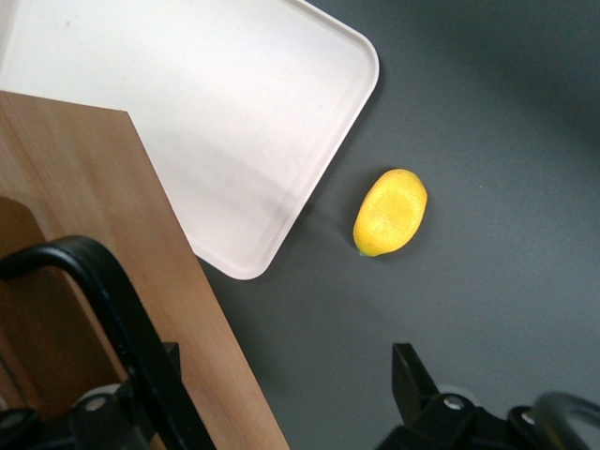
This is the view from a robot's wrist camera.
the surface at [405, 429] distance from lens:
80 millimeters.
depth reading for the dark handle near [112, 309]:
104 millimeters.
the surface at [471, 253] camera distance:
348 millimeters.
